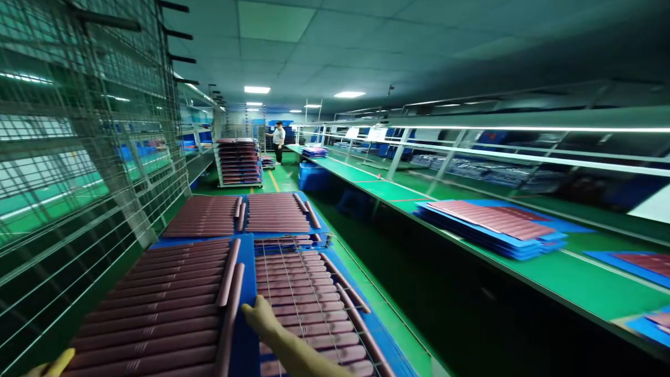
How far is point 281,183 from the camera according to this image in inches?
157.72

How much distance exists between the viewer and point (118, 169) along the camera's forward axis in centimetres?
32.9

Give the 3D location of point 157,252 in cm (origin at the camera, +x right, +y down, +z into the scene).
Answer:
(-57.7, 29.0, 44.4)

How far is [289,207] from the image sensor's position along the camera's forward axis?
927mm

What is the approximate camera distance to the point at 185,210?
0.75m

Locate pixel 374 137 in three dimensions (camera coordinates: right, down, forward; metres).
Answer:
(0.406, -0.749, 2.161)

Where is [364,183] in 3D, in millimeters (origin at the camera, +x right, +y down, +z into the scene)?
(285, -71, 2084)

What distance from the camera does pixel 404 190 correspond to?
2005 millimetres

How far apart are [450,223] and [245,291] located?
4.126 ft

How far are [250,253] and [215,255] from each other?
0.380 ft

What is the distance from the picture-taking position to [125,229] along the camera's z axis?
1.194 ft

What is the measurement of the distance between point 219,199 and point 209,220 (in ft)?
0.86

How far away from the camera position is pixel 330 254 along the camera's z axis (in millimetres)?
746

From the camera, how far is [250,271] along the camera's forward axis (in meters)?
0.46

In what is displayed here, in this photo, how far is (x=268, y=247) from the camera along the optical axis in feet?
2.39

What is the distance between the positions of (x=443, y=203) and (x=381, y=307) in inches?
41.41
